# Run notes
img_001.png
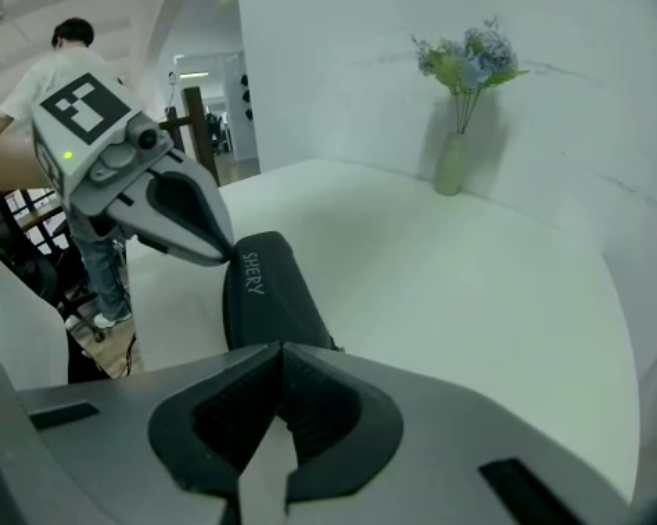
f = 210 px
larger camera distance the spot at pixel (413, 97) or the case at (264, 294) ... The spot at pixel (413, 97).
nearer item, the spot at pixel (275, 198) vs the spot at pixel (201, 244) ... The spot at pixel (201, 244).
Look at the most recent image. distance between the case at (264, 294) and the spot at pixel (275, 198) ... 313 mm.
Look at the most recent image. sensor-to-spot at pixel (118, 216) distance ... 100 mm.
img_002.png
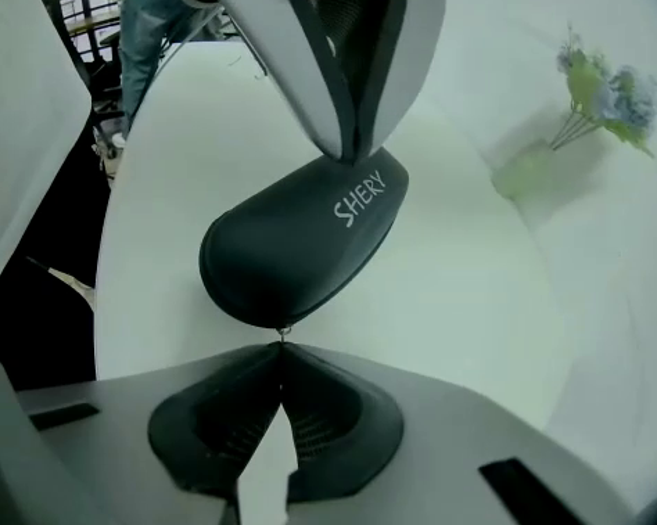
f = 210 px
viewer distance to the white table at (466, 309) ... 192 mm.
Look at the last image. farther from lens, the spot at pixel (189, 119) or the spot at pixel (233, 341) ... The spot at pixel (189, 119).
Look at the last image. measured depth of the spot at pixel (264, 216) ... 103 mm.
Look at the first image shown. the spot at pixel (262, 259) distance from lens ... 148 mm.
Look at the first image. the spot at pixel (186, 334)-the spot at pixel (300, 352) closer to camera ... The spot at pixel (300, 352).
